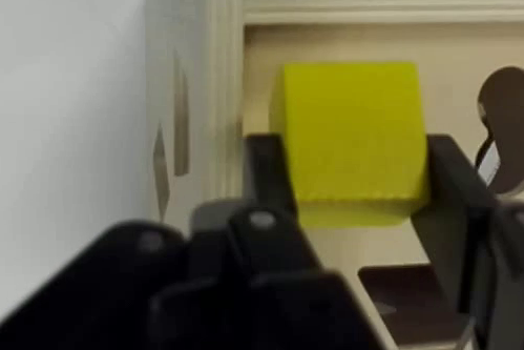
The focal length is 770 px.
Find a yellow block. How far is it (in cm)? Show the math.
Pixel: (348, 115)
Endpoints: (349, 63), (349, 225)
Size in pixels = 225 − 63 = 162 px
True size ≈ 3.5 cm
Distance from the camera = focal length × true size / size in pixels = 770 × 3.5 / 162 = 16.6 cm
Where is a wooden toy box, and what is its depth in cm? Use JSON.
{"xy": [226, 33], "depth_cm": 18.3}
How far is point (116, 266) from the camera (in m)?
0.112
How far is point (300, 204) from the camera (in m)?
0.157
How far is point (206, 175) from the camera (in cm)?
18.8
